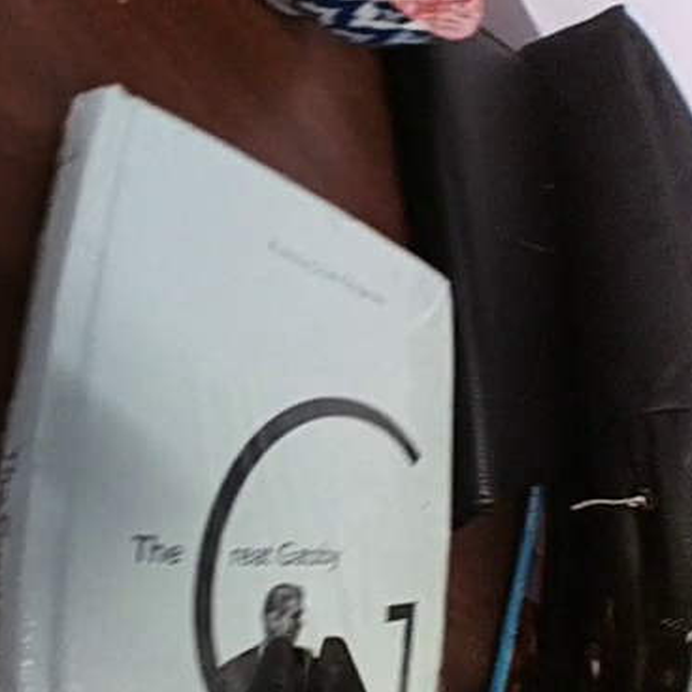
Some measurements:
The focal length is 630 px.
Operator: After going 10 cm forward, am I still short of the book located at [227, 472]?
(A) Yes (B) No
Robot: B
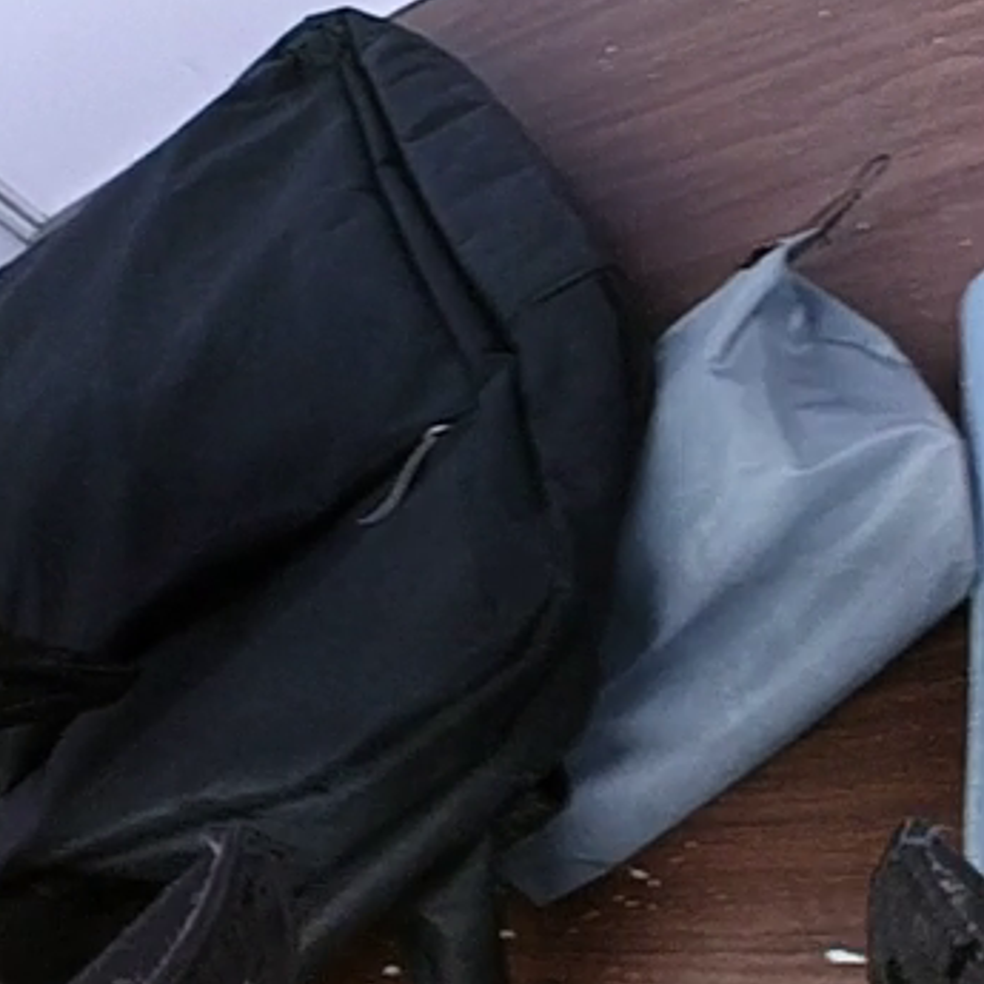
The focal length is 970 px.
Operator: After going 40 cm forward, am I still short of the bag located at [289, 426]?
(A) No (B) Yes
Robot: A
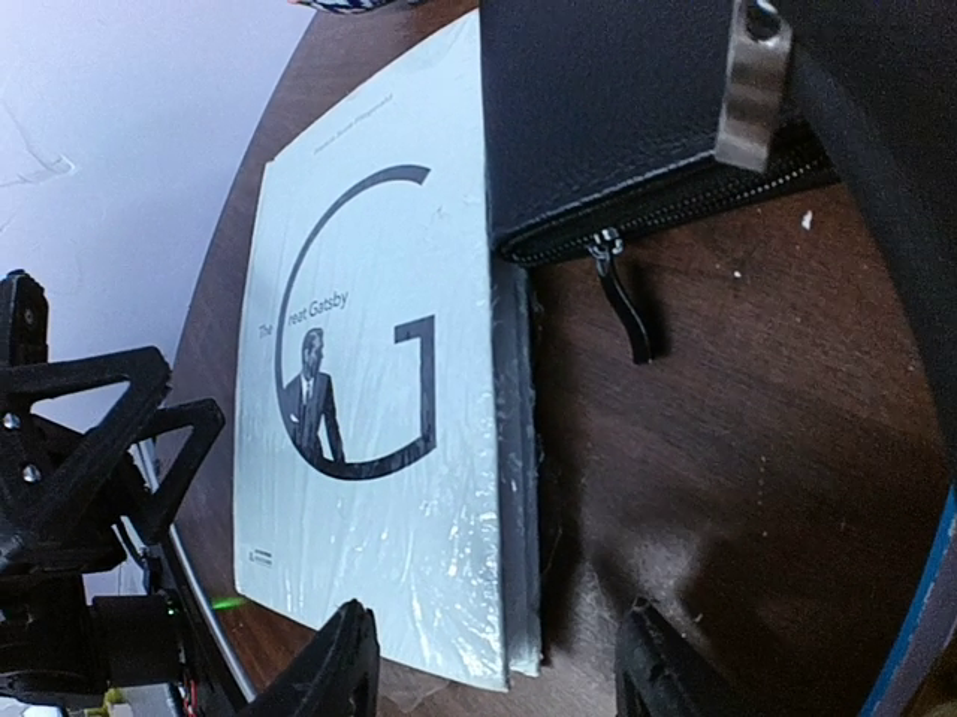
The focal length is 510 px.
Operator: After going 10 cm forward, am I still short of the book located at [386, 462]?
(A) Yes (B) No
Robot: B
